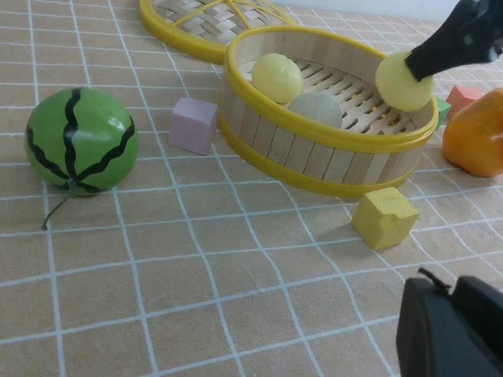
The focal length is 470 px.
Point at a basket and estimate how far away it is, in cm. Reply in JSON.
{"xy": [353, 160], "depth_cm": 40.8}
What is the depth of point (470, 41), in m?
0.38
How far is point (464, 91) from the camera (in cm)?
60.8
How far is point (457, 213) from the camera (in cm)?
46.7
